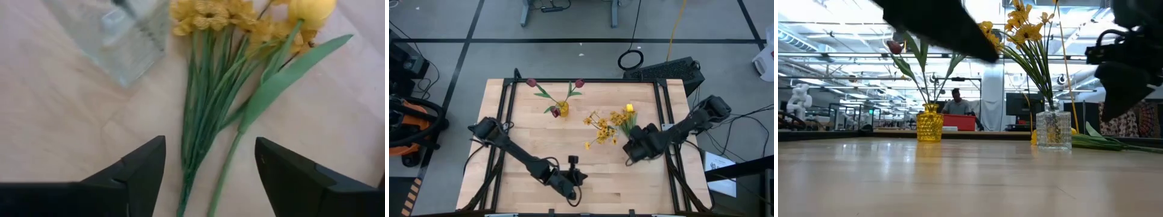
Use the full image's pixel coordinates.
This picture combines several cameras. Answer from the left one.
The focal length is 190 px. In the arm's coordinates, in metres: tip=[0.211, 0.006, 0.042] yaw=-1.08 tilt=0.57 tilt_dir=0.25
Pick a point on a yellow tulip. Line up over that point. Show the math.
Yellow tulip: pixel (311, 9)
Spot straight below the gripper: (196, 143)
Error right in the picture ≈ 0.100 m
Error up in the picture ≈ 0.117 m
Picture right, in the arm's axes = (cos(yaw), sin(yaw)) = (cos(-1.08), sin(-1.08)) = (0.471, -0.882)
Picture up, in the arm's axes = (-sin(yaw), cos(yaw)) = (0.882, 0.471)
Move = error right × picture right + error up × picture up = 0.100 × (0.471, -0.882) + 0.117 × (0.882, 0.471) = (0.150, -0.033) m
Target = tip + move = (0.211, 0.006) + (0.150, -0.033) = (0.361, -0.027) m
Distance to move = √(0.150² + (-0.033)²) = 0.154 m
Lined up before the move (within 0.02 m)? 0.154 ≥ 0.02, so no
